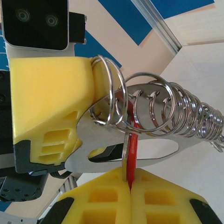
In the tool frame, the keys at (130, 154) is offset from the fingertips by 0 cm to the left, 2 cm up and 1 cm back.
